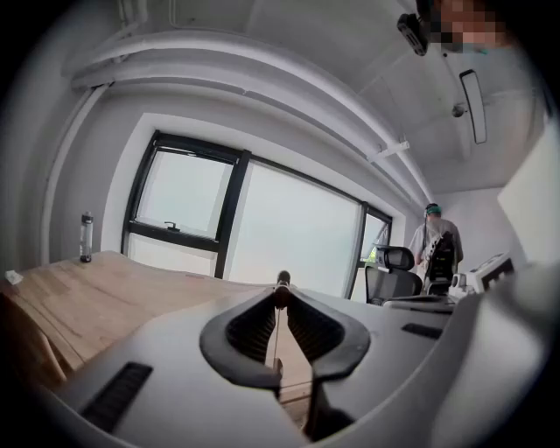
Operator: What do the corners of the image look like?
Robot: Dark and rounded off
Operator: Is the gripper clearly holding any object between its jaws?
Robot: No, nothing clear
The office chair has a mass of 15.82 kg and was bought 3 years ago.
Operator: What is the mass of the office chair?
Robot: 15.82 kg
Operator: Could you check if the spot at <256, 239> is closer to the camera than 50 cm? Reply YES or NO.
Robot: NO
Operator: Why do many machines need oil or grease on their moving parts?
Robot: It reduces friction and wear between the parts.
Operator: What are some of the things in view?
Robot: Windows, ceiling pipes, an office chair, a person, a wooden surface, a gripper
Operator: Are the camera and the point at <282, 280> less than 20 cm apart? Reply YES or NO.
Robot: YES
